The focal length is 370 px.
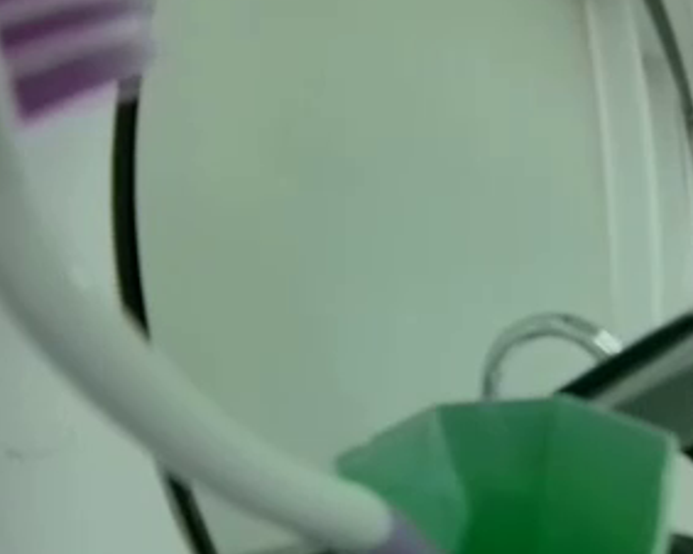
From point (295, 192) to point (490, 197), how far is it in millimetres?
442

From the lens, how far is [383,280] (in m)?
0.546

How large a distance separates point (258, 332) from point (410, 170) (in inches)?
13.74

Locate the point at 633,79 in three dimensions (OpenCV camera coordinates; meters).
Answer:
(1.077, -0.902, 1.179)

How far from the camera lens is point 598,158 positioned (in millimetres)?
1218

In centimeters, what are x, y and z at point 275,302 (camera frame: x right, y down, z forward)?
(-8.2, 2.8, 44.9)

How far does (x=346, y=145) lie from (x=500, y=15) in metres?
0.688

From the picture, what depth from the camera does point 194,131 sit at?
0.424 metres

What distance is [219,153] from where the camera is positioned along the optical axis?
43.7 centimetres

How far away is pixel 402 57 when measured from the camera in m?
0.619

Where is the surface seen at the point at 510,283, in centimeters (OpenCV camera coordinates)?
(34.8, 0.5, 75.2)

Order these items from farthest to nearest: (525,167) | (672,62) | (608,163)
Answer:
1. (672,62)
2. (608,163)
3. (525,167)

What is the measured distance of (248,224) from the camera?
445 millimetres

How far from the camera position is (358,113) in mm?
555

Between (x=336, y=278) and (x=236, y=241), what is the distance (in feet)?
0.437

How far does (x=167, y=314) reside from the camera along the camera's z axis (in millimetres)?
383

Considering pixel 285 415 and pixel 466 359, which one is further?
pixel 466 359

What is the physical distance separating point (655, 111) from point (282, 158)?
8.250ft

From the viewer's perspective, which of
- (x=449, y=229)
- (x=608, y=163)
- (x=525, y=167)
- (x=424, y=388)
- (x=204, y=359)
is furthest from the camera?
(x=608, y=163)

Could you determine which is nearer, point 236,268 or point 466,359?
point 236,268

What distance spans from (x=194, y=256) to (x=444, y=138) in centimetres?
47.3

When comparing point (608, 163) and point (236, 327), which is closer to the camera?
point (236, 327)

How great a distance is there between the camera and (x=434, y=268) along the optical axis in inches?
24.13
